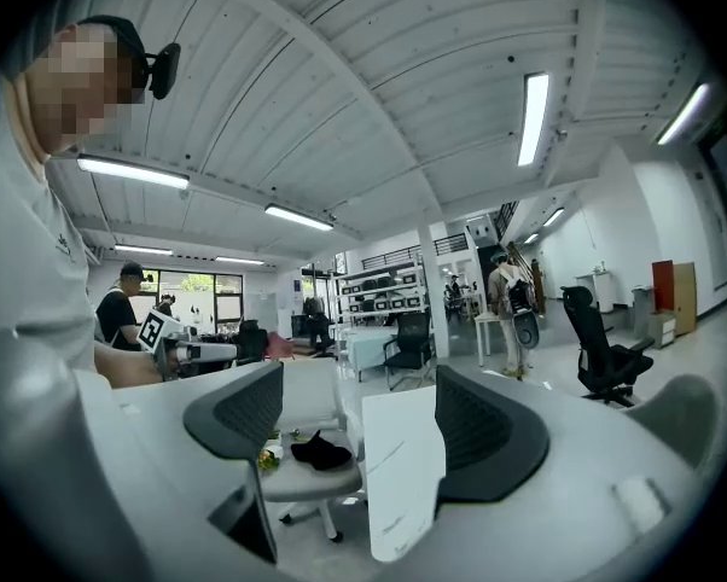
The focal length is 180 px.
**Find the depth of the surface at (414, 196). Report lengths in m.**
About 2.86 m

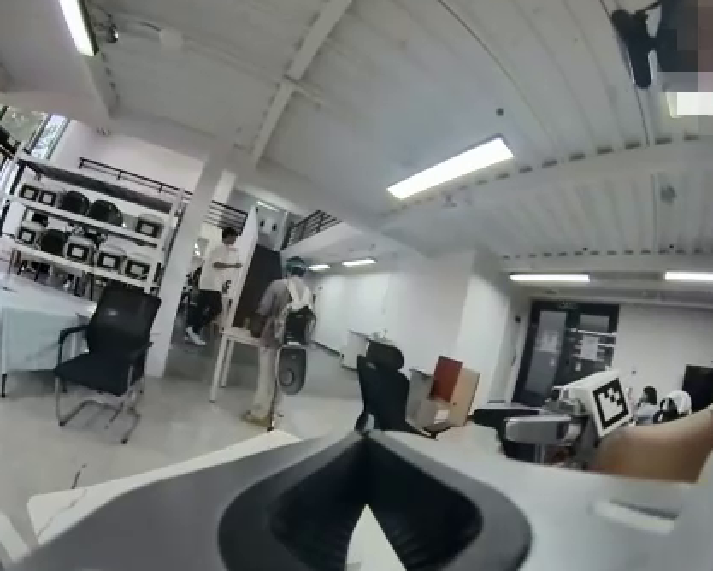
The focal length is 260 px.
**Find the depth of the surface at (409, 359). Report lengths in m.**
About 4.19 m

